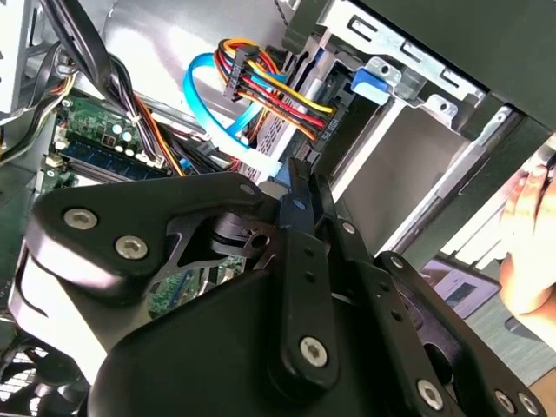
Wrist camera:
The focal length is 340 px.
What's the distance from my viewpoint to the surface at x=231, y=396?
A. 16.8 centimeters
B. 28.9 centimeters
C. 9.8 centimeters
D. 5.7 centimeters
D
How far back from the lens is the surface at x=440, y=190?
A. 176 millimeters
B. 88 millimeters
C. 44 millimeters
A
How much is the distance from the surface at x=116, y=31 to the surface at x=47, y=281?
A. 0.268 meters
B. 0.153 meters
A
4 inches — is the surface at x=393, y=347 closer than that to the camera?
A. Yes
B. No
A
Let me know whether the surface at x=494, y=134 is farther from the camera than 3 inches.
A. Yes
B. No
A
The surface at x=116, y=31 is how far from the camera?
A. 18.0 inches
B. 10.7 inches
B
